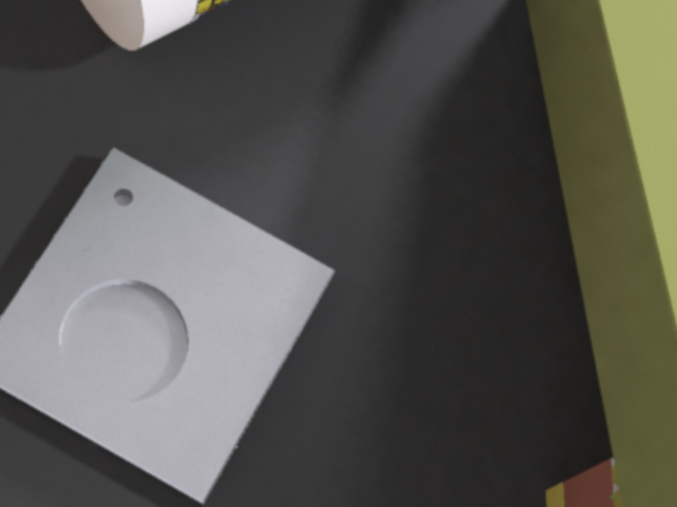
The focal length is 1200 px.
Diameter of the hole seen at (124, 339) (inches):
1.2 inches
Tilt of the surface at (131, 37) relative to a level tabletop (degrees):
90 deg
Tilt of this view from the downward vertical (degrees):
24 deg
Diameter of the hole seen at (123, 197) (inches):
0.2 inches
